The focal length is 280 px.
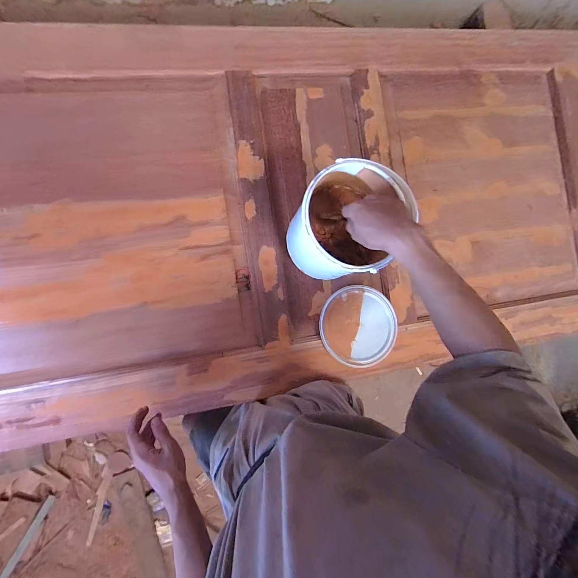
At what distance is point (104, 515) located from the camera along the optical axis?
4.386 ft

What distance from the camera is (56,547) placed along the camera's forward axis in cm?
130.3

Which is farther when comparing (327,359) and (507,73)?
(507,73)

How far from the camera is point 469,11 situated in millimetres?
885

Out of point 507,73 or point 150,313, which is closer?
point 150,313

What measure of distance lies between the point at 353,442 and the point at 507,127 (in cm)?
84.7

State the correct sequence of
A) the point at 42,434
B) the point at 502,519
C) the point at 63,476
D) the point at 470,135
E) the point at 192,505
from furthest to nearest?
the point at 63,476
the point at 470,135
the point at 42,434
the point at 192,505
the point at 502,519

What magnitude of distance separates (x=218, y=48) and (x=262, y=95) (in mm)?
143

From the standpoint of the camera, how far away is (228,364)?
23.26 inches

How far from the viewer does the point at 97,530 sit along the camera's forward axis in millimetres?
1334

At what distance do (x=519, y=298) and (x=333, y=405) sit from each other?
0.60m

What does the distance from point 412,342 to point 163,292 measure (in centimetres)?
58.7

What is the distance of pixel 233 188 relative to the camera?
0.62m

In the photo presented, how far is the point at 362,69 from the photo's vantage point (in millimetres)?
684

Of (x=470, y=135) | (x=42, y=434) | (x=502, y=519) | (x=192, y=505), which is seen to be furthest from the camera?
(x=470, y=135)

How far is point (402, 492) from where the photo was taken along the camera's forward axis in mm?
271

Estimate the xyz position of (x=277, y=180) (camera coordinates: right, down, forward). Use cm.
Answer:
(-2.7, -24.2, 63.3)

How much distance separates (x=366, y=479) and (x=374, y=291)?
0.42 metres

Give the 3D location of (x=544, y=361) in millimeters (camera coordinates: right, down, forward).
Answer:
(1598, 450, 1770)

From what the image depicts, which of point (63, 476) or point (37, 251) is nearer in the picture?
point (37, 251)

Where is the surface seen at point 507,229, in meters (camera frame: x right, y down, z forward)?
(0.568, -0.154, 0.735)

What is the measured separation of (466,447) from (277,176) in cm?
57.8

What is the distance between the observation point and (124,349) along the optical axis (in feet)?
1.83
